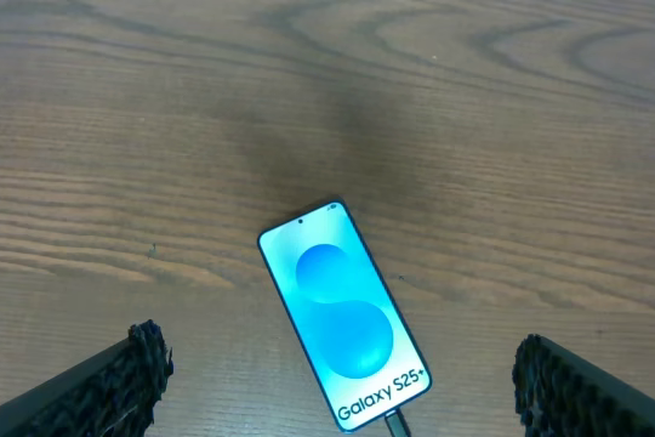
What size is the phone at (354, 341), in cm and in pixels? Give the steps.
Actual size ≈ 15.5 cm
Edges: (294, 219), (389, 410)
Size in pixels = √((389 - 294)² + (410 - 219)²) = 213 px
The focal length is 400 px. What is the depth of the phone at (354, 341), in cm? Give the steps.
Depth = focal length × actual size / size in pixels = 400 × 15.5 / 213 = 29.1 cm
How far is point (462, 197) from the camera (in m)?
0.335
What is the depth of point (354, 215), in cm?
32.4
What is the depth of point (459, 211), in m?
0.330
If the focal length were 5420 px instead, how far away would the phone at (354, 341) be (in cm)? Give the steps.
Depth = focal length × actual size / size in pixels = 5420 × 15.5 / 213 = 394.4 cm
